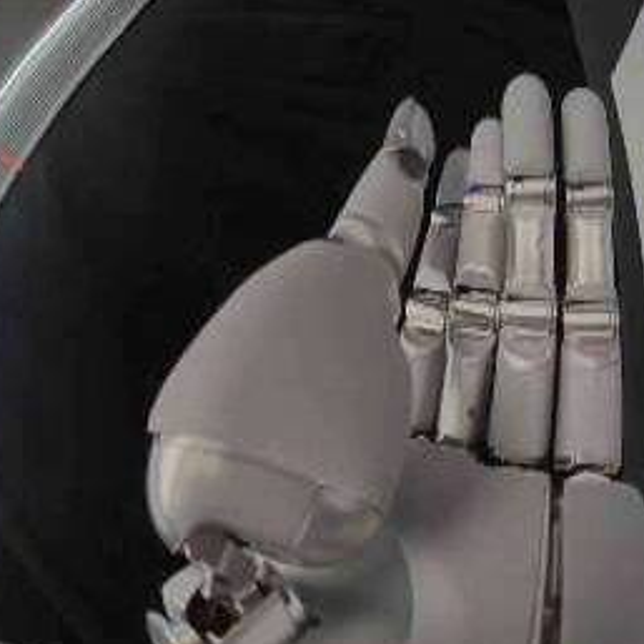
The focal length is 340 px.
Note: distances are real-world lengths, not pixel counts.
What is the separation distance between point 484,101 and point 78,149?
1425 millimetres

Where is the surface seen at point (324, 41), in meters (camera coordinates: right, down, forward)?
(-0.011, -0.779, 1.009)

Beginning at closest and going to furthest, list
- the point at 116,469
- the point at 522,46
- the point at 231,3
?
the point at 116,469
the point at 522,46
the point at 231,3

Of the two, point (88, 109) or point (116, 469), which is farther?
point (88, 109)

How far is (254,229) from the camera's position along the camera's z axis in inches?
31.82

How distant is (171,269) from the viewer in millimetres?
808

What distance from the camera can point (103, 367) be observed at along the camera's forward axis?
2.465 feet

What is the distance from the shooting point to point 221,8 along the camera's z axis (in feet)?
3.886

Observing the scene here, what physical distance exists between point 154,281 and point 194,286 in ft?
0.394

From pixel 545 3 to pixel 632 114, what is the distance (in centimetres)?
114.3

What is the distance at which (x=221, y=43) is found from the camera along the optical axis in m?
1.091

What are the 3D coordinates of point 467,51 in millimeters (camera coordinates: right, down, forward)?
(483, -724, 909)

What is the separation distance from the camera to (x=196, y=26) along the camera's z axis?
1167 millimetres

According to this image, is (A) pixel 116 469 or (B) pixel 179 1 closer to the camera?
(A) pixel 116 469

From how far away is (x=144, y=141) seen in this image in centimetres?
97.2

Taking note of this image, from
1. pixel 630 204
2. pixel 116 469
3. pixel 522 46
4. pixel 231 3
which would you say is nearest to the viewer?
pixel 630 204

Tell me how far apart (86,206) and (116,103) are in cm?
40.8

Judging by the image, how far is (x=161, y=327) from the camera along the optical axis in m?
0.765

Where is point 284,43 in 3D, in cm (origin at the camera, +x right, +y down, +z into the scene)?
(-15.7, -78.4, 103.4)

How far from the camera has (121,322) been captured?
78.1 centimetres

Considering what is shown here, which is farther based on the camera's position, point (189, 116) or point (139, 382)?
point (189, 116)

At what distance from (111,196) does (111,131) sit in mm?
277

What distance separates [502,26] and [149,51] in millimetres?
1463
